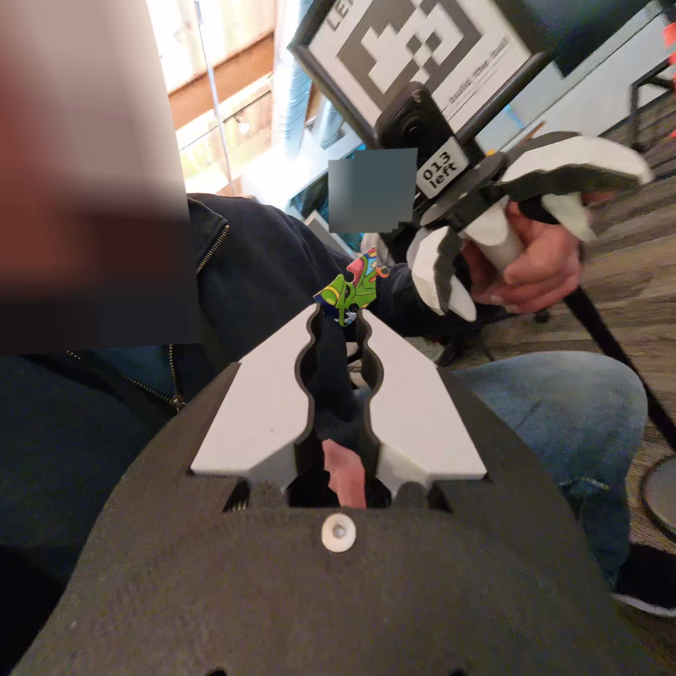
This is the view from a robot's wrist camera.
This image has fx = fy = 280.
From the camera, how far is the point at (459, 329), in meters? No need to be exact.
I'd estimate 0.36 m.
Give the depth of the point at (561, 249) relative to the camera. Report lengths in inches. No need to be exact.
8 in or so.
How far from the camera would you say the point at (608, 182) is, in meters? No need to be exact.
It's about 0.12 m away.
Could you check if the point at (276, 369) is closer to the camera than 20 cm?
yes
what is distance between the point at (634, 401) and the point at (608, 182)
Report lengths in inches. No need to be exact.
Somewhere around 11 in.
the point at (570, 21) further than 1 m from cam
yes
